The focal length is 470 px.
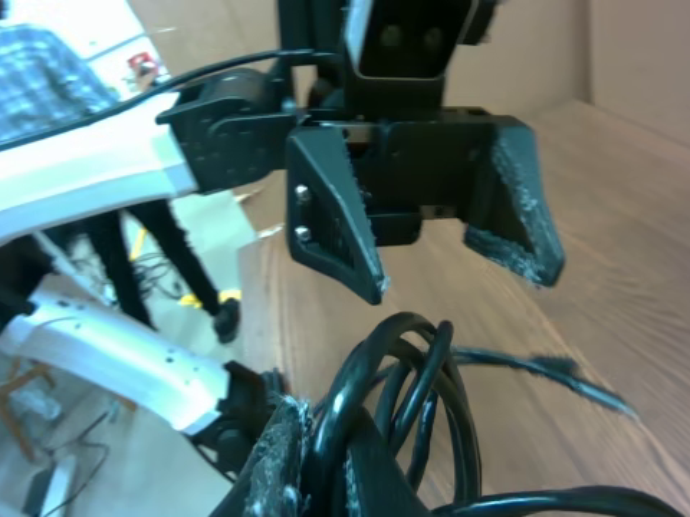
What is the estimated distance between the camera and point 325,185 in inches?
7.08

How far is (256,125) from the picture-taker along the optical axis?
287mm

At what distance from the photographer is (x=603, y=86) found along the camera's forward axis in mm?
924

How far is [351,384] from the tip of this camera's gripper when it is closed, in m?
0.01

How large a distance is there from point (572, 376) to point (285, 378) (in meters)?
0.39

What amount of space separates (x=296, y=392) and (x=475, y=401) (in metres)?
0.25

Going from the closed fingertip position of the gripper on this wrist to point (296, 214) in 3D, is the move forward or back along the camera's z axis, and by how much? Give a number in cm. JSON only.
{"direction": "forward", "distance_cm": 11.9}

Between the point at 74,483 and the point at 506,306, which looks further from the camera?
the point at 74,483

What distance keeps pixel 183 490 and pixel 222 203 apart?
2276 millimetres

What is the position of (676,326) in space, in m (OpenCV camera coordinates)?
(0.382, 0.079, 0.538)

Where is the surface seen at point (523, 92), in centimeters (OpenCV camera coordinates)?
(38.3, -35.5, 99.7)

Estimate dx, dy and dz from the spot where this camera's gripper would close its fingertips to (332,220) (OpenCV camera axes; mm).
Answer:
(-3, -50, 97)

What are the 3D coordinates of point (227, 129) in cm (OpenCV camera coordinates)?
(-7.3, -8.0, 28.7)

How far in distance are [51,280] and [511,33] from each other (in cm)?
91.3

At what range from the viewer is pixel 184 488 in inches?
66.31

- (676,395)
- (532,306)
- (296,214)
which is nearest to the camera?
(296,214)

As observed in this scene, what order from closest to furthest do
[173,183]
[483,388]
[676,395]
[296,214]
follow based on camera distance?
[296,214]
[173,183]
[676,395]
[483,388]

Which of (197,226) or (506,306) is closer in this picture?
(506,306)

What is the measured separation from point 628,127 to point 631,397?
1.910 feet

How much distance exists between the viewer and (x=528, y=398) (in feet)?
1.76

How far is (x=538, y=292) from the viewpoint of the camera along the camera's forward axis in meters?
0.65

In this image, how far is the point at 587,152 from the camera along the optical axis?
85.0 centimetres

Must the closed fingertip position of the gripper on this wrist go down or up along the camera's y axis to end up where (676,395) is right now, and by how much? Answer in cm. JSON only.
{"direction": "down", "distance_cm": 10.7}

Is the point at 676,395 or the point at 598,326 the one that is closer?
the point at 676,395

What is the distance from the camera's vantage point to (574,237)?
0.70m

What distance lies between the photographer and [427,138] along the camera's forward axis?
0.22 metres

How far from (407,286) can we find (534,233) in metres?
0.57
